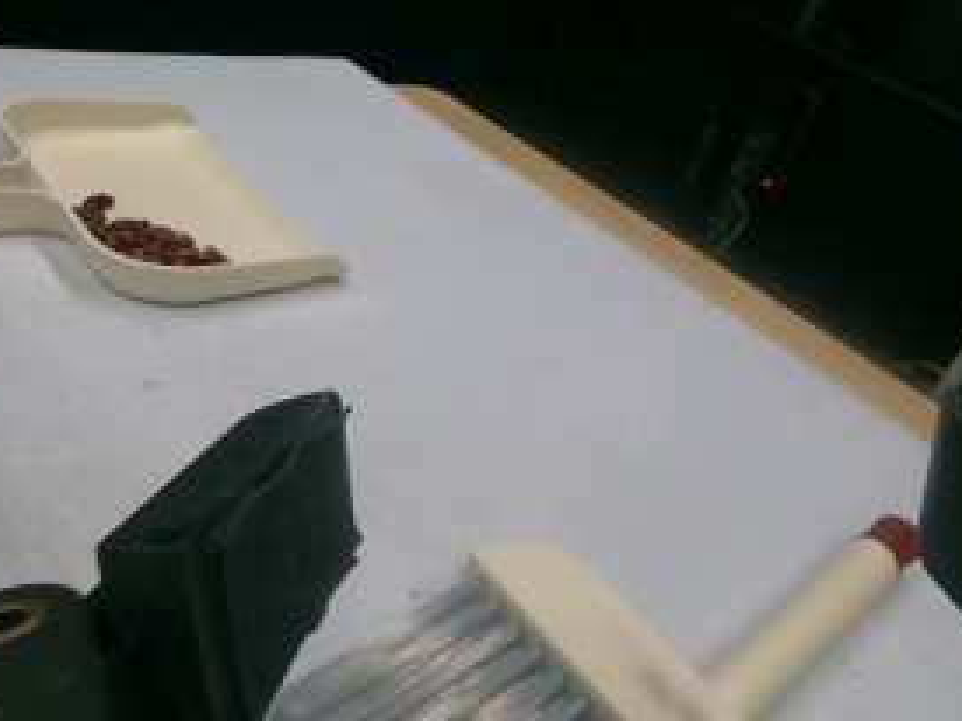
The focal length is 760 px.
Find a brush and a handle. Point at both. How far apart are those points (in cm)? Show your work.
Brush: at (512, 715), depth ≈ 20.1 cm
Handle: at (841, 593), depth ≈ 27.1 cm
Difference in the image plane ≈ 11.3 cm
Depth difference = 27.1 - 20.1 = 7.0 cm
Distance = sqrt(difference in the image plane^2 + depth difference^2) = sqrt(11.3^2 + 7.0^2) = 13.3 cm
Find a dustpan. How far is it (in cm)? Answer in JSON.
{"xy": [120, 148], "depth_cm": 40.6}
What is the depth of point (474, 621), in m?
0.219
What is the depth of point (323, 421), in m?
0.094
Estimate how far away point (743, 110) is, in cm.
185.8
